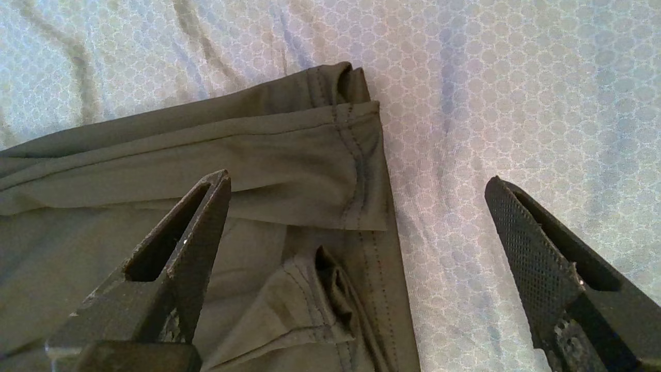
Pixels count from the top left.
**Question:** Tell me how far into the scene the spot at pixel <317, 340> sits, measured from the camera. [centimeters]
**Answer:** I'd estimate 15.9 centimeters.

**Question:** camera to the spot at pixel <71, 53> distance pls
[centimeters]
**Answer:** Depth: 21.3 centimeters.

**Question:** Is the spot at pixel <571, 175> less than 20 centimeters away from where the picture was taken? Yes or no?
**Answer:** Yes.

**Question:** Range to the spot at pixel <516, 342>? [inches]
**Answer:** The camera is 6.0 inches from the spot at pixel <516, 342>.

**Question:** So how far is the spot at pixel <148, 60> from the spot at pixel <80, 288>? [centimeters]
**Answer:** I'd say 14.4 centimeters.

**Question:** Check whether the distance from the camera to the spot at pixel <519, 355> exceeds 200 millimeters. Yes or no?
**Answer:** No.

